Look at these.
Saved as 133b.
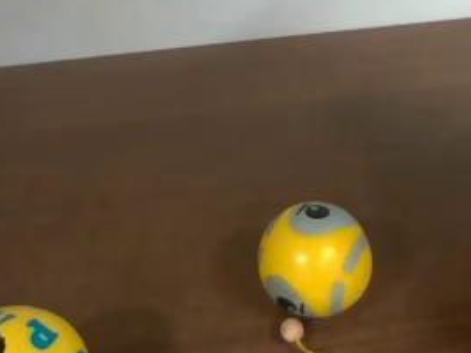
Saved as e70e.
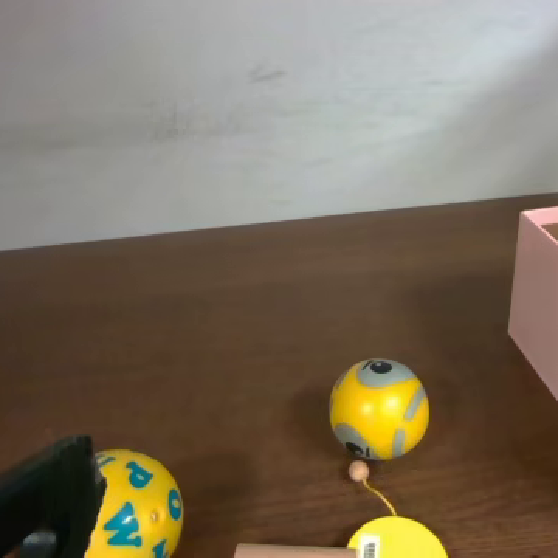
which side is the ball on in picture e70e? Right
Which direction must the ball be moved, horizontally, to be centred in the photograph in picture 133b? Left
